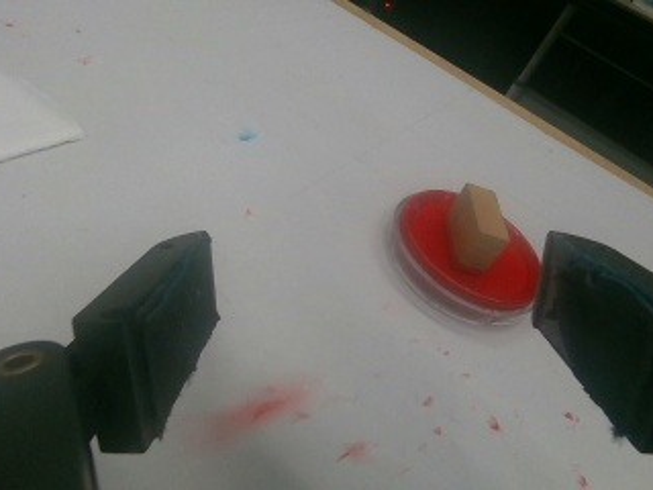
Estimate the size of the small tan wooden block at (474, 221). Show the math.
Actual size ≈ 4.1 cm
Endpoints: (466, 184), (486, 268)
Size in pixels = √((486 − 466)² + (268 − 184)²) = 86 px
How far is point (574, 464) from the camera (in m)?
0.164
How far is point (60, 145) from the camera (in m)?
0.186
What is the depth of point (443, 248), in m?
0.203
